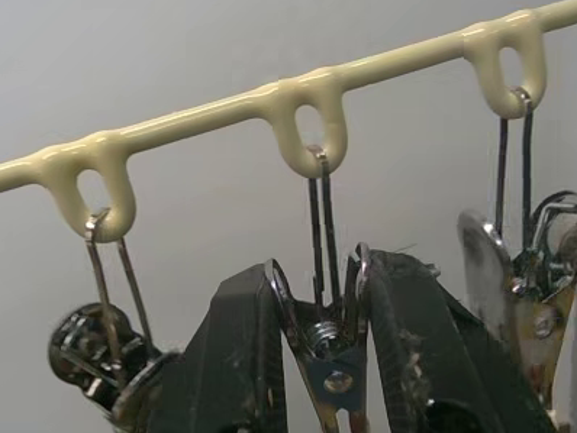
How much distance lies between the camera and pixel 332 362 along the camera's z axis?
0.350 feet

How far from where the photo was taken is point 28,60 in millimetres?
701

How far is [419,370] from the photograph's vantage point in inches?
2.69

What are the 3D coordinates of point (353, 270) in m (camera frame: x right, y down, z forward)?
(0.011, 0.009, 0.100)

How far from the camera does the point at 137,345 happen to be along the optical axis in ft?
0.373

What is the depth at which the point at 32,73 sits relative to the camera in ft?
2.317

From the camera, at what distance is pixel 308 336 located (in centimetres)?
10.5

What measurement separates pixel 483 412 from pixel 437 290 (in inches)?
0.95

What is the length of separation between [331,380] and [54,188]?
0.216 feet

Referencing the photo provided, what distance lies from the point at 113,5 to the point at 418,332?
0.722m

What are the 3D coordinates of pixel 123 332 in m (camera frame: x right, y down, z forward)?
(-0.033, 0.024, 0.115)

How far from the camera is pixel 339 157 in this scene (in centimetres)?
12.2

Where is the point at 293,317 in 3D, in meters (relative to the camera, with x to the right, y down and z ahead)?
(0.001, 0.018, 0.101)

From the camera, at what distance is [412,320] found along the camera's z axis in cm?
7.7

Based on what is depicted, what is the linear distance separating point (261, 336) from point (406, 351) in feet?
0.068

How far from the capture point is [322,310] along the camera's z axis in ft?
0.356
